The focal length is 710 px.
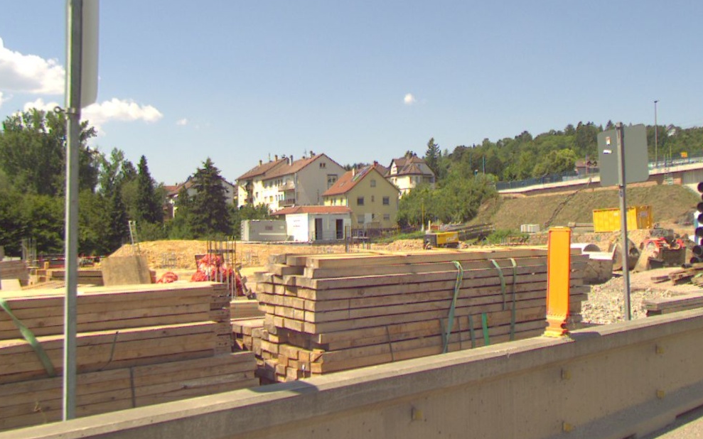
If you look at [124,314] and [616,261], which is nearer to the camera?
[124,314]

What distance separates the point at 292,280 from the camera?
7.99m

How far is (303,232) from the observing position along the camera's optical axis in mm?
73196

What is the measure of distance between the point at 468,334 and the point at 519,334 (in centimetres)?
102

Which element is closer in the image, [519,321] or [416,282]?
[416,282]

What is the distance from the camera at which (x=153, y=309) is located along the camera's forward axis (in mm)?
6147

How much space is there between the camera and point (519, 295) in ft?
32.3

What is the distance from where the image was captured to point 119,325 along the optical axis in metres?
5.98

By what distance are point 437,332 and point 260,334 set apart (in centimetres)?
221

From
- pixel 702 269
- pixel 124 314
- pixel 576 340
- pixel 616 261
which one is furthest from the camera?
pixel 616 261

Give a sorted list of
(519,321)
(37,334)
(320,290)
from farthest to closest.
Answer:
(519,321)
(320,290)
(37,334)

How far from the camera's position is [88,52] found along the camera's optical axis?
280cm

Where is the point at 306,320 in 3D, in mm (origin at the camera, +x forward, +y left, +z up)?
(7853, 517, -1089)

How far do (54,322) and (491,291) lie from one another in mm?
5767

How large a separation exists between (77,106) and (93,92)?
25cm

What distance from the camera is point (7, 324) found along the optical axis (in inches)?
214

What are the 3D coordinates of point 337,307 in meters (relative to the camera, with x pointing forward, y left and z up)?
(7.85, 0.16, -0.94)

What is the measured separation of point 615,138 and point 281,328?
4108mm

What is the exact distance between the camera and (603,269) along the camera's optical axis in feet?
78.1

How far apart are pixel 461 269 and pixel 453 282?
20 centimetres

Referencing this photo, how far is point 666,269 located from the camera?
2272 centimetres

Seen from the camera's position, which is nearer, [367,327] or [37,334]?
[37,334]

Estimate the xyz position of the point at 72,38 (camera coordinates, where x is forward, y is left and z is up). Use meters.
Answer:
(3.03, 1.23, 0.76)
